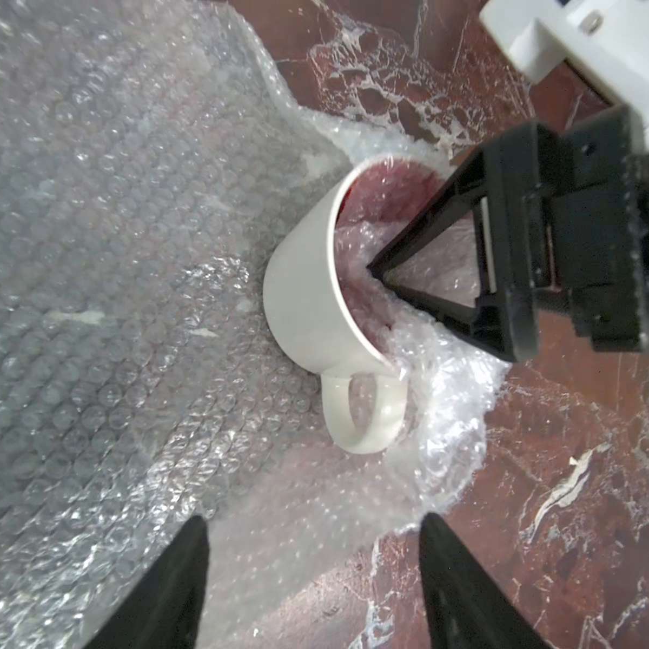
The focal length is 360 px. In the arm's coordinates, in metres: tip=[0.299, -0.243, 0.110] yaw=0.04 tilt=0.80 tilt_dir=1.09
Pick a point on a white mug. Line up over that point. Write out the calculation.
White mug: pixel (316, 332)
Where the gripper would land: (223, 470)
Offset right in the image ≈ 0.024 m
Offset up in the image ≈ 0.058 m
Image right, in the arm's axes = (cos(yaw), sin(yaw)) = (cos(0.04), sin(0.04)) = (0.999, 0.040)
Image up, in the arm's axes = (-sin(yaw), cos(yaw)) = (-0.040, 0.999)
Move = offset right · image right + offset up · image up = 0.024 · (0.999, 0.040) + 0.058 · (-0.040, 0.999) = (0.022, 0.059) m
Goal = tip + move = (0.299, -0.243) + (0.022, 0.059) = (0.321, -0.184) m
Distance to move = √(0.022² + 0.059²) = 0.063 m
Lined up already (within 0.02 m)? 0.063 ≥ 0.02, so no
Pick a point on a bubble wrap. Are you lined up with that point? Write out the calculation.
Bubble wrap: pixel (71, 397)
Where the gripper would land: (223, 470)
Offset right in the image ≈ -0.068 m
Offset up in the image ≈ 0.033 m
Image right, in the arm's axes = (cos(yaw), sin(yaw)) = (cos(0.04), sin(0.04)) = (0.999, 0.040)
Image up, in the arm's axes = (-sin(yaw), cos(yaw)) = (-0.040, 0.999)
Move = offset right · image right + offset up · image up = -0.068 · (0.999, 0.040) + 0.033 · (-0.040, 0.999) = (-0.069, 0.030) m
Goal = tip + move = (0.299, -0.243) + (-0.069, 0.030) = (0.230, -0.213) m
Distance to move = √((-0.069)² + 0.030²) = 0.075 m
Lined up (within 0.02 m)? 0.075 ≥ 0.02, so no
